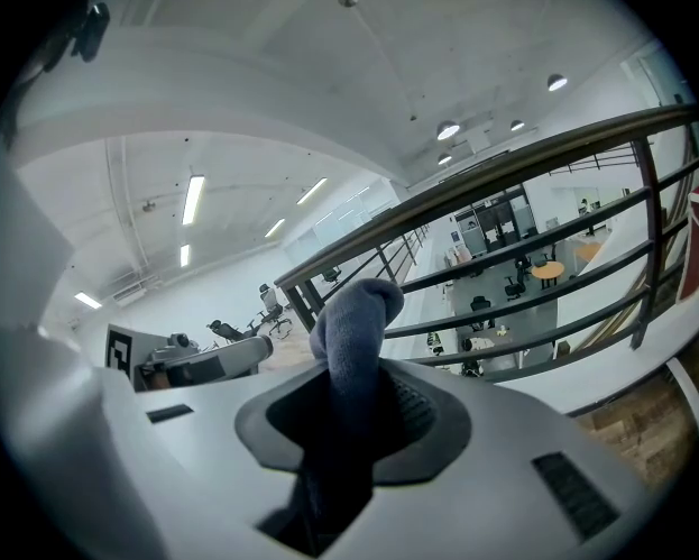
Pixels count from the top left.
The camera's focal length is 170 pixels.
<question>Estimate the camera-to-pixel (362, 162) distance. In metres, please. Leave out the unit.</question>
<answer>2.60</answer>
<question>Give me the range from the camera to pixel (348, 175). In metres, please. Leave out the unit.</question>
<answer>5.33</answer>
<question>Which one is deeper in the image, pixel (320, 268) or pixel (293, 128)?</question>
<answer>pixel (293, 128)</answer>
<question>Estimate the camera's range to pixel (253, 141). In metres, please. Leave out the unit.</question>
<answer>2.58</answer>
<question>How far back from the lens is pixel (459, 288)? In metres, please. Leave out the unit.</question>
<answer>6.57</answer>
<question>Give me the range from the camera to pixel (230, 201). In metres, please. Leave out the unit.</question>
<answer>3.94</answer>
